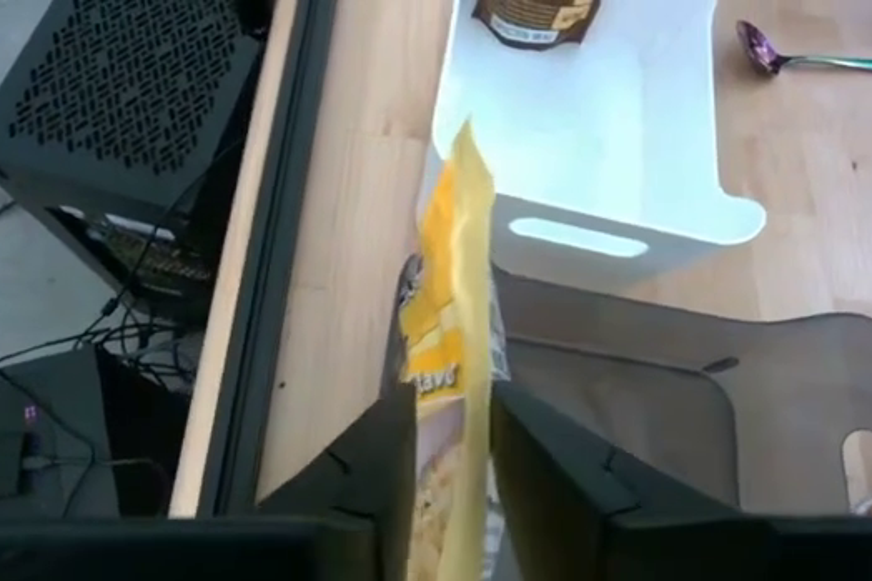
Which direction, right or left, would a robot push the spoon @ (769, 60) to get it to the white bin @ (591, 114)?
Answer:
left
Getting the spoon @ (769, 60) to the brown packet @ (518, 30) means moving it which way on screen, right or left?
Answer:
left
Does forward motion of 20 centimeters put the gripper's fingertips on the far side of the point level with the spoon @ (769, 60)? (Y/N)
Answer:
N
